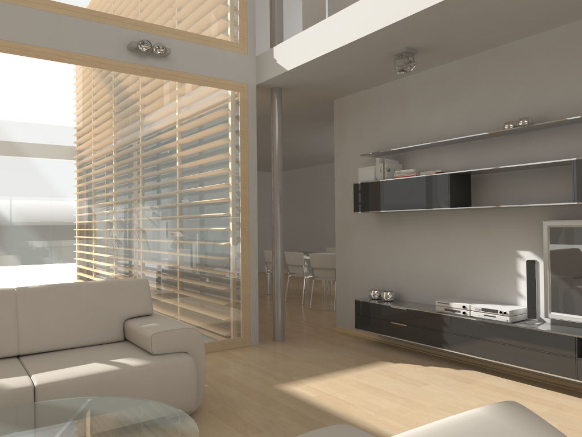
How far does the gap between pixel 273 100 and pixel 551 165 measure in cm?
280

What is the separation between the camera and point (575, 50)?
371cm

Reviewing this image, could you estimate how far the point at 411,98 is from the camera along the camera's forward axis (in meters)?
4.99

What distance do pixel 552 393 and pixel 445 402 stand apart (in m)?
0.82

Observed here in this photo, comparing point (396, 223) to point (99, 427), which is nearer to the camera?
point (99, 427)

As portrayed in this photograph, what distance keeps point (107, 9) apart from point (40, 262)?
2.25 meters

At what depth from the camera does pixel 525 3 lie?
340cm

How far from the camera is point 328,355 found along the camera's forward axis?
186 inches

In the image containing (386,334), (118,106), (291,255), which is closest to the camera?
(118,106)

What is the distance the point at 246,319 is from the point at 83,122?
243 centimetres

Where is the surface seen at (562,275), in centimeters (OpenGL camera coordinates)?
(199, -41, -370)

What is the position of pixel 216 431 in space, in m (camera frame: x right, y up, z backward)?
(-0.45, -1.27, -3.02)

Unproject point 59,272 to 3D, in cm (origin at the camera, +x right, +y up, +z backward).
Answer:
(-191, -44, -415)

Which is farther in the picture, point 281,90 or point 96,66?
point 281,90

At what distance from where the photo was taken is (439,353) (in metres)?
4.70

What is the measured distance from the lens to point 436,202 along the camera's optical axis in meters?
4.36

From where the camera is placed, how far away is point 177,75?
4772mm

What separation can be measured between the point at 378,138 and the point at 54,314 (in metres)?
3.54

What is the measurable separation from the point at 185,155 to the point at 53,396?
2.65 m

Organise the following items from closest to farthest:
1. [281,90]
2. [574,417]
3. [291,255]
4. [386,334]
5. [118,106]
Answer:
[574,417] → [118,106] → [386,334] → [281,90] → [291,255]

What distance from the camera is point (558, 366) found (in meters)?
3.51

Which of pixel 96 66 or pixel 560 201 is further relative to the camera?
pixel 96 66

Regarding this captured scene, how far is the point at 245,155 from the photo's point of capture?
5.18 metres
